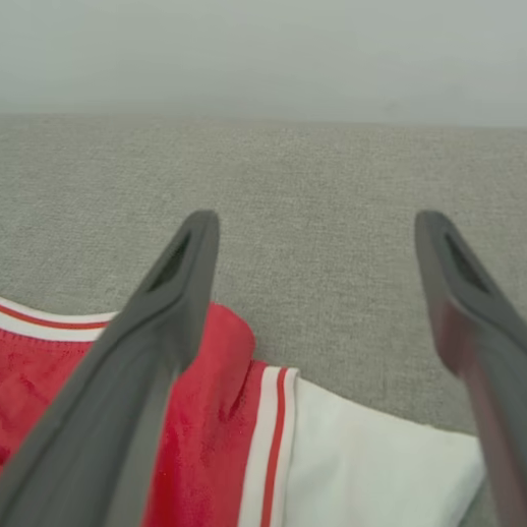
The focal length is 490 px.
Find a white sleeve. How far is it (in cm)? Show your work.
Location: (387, 474)
Opposite edges: (288, 472), (476, 490)
Size in pixels = √((476 - 288)² + (490 - 472)²) = 189 px
Physical size ≈ 7.4 cm
Distance from the camera = focal length × physical size / size in pixels = 490 × 7.4 / 189 = 19.2 cm
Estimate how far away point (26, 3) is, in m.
0.584
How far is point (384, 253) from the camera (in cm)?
28.5
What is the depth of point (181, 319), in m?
0.082
